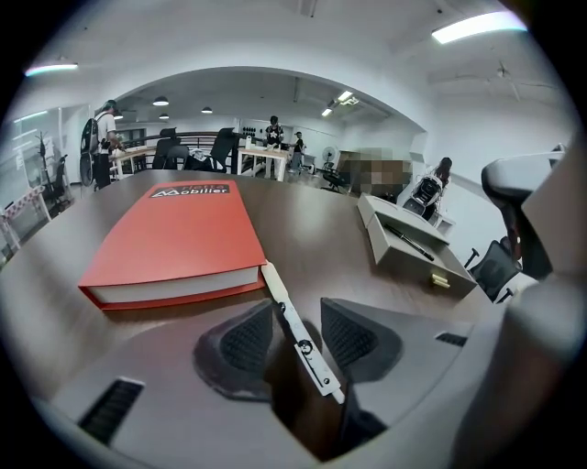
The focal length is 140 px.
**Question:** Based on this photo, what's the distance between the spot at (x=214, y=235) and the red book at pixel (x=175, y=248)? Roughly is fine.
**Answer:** 4 cm

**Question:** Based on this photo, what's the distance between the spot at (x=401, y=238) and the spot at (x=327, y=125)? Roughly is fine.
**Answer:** 674 cm

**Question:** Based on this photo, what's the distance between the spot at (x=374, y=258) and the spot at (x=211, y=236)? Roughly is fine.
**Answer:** 23 cm

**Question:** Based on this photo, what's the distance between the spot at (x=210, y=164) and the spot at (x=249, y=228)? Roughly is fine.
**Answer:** 220 cm

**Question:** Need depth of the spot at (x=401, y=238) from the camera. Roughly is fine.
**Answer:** 28 cm

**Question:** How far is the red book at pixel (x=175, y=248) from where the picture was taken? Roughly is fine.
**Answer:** 10 cm

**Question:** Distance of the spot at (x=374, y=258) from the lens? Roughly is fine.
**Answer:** 21 cm

